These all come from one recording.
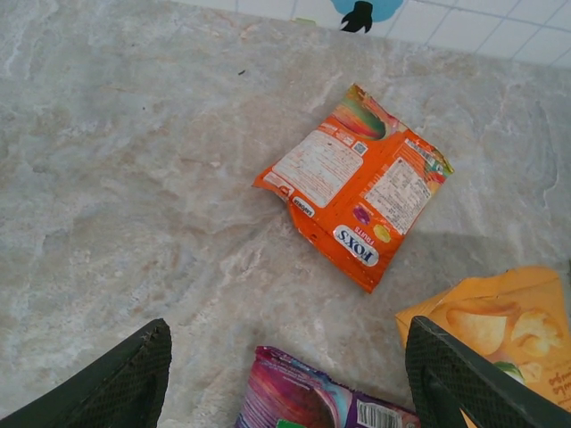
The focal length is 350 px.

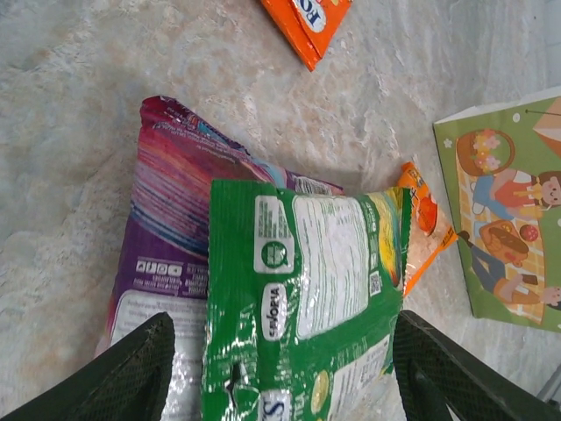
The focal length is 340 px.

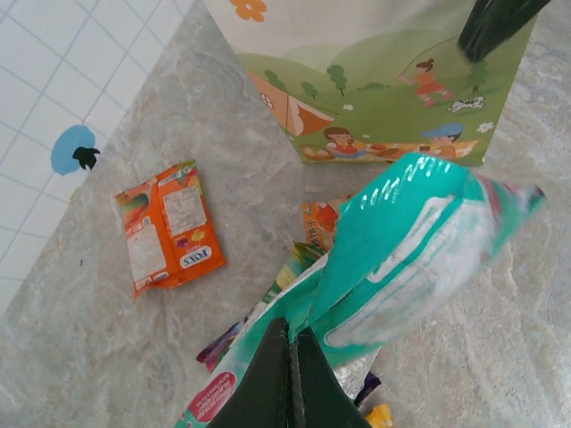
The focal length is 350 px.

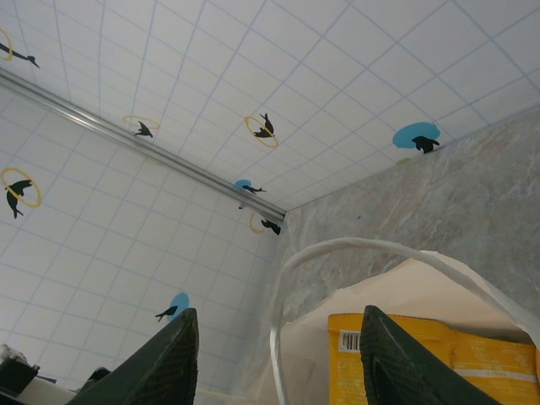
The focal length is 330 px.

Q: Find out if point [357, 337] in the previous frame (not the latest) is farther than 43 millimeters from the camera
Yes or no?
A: yes
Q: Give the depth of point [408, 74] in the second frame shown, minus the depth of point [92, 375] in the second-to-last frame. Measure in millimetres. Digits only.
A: -163
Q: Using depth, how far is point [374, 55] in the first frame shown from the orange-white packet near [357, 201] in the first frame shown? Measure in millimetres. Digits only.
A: 221
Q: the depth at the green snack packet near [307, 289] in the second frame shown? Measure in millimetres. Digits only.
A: 135
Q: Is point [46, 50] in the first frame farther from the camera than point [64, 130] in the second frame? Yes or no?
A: yes
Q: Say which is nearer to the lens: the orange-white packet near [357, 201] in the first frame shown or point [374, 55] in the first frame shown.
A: orange-white packet near [357, 201] in the first frame shown
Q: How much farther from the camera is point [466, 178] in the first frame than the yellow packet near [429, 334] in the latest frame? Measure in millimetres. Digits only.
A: 148
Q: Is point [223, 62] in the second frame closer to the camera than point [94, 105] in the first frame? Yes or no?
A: yes
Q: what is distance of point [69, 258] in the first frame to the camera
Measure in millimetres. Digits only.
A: 258
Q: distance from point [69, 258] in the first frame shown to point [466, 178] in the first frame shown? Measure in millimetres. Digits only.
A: 378
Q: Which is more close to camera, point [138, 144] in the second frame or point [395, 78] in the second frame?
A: point [138, 144] in the second frame
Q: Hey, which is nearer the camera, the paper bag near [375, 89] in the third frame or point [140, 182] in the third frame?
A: paper bag near [375, 89] in the third frame
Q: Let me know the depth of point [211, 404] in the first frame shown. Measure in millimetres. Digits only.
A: 238
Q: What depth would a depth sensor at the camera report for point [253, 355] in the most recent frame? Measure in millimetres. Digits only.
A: 820
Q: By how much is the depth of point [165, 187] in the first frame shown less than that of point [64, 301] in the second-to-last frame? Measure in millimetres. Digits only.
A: 224
